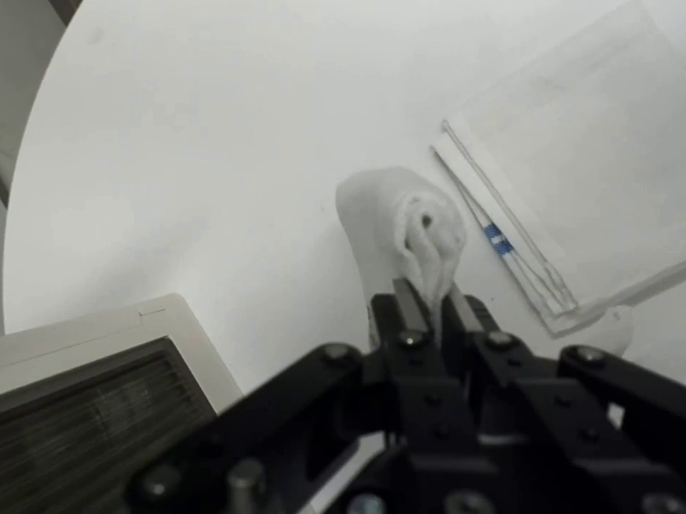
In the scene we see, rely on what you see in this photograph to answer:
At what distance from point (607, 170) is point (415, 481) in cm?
34.0

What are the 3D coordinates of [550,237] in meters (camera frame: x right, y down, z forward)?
(0.145, -0.014, 0.372)

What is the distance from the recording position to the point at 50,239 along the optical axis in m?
0.56

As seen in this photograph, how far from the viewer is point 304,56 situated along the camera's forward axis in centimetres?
44.0

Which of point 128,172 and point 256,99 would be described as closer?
point 256,99

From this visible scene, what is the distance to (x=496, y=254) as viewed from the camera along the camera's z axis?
0.40 m

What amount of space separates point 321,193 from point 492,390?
13.42 inches

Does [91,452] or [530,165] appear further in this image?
[530,165]

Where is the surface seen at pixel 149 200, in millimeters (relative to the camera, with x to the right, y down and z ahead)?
(-189, -55, 507)

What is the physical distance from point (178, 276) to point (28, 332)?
0.588 ft

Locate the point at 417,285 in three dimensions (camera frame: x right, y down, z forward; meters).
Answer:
(0.023, 0.009, 0.165)

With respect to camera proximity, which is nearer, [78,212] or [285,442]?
[285,442]

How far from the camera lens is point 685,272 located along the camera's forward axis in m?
0.36

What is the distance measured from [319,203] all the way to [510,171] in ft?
0.51

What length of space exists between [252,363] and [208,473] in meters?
0.40

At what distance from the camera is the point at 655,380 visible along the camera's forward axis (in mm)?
114

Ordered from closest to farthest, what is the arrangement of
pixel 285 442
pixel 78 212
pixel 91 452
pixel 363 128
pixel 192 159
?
pixel 285 442 → pixel 91 452 → pixel 363 128 → pixel 192 159 → pixel 78 212

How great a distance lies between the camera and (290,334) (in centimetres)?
46.2

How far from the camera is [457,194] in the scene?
1.329 ft

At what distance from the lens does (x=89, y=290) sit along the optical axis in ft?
1.78

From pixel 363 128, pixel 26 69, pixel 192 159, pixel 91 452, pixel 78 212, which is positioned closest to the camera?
pixel 91 452

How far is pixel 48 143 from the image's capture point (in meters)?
0.55

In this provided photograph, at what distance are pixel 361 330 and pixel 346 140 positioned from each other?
0.16m
